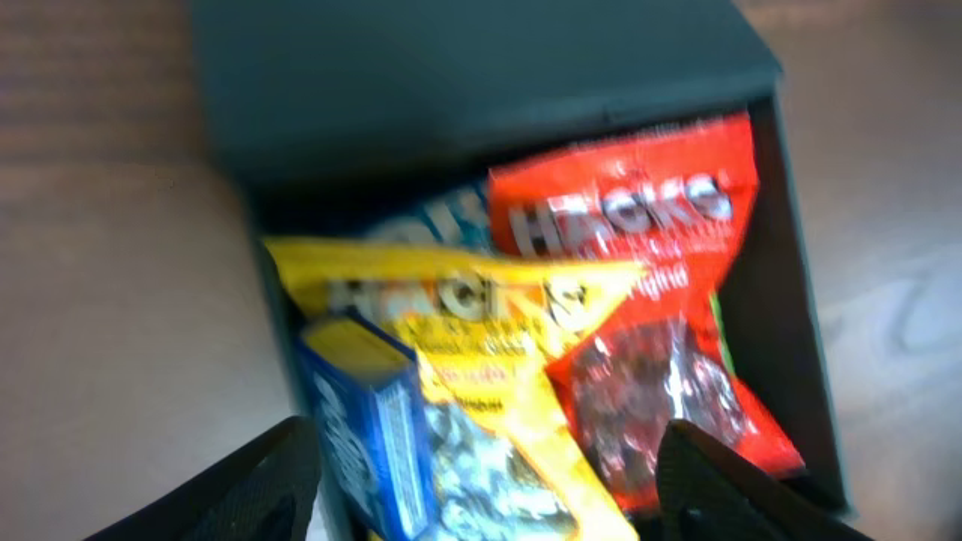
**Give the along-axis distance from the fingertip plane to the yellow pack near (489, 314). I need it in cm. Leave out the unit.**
7.1

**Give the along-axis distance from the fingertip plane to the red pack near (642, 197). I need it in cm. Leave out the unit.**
11.0

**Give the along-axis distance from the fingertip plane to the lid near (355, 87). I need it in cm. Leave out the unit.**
7.8

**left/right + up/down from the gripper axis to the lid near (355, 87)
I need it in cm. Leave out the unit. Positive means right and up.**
-3.6, 5.8

